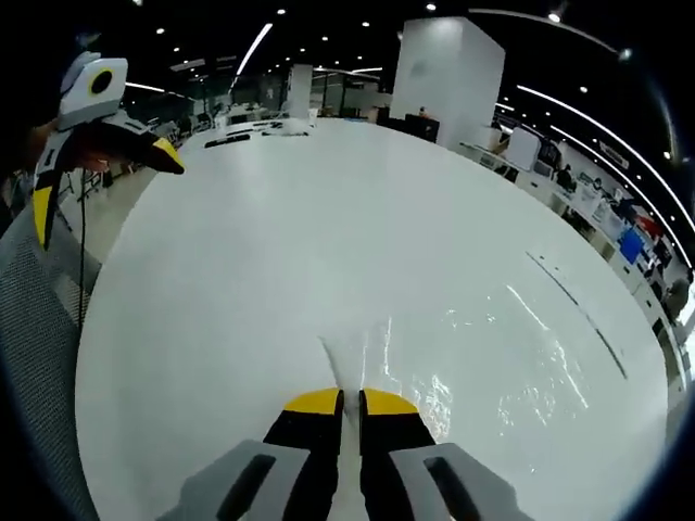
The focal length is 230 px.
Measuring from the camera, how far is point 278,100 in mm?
4345

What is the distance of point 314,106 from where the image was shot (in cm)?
457.0

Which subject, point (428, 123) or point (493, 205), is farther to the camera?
point (428, 123)

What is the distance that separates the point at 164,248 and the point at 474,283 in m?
0.34

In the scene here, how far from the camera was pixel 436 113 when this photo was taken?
1863 mm

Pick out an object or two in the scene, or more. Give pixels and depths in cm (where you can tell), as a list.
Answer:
- bag (489, 369): 14.4 cm
- strip (576, 302)

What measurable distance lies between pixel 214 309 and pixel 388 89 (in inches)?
136.48

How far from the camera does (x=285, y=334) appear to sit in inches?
5.92

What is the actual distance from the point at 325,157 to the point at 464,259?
1.298ft

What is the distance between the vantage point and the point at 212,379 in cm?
11.6

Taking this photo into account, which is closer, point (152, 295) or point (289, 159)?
point (152, 295)

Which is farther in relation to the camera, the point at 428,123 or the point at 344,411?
the point at 428,123

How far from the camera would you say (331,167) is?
0.42 m

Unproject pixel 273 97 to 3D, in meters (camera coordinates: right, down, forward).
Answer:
(-1.915, -4.534, 4.256)

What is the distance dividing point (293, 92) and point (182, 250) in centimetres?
628.4

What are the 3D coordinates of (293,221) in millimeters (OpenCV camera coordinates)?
(-64, -62, 255)

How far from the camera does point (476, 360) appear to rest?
14.9 centimetres

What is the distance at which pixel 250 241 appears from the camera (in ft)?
0.72
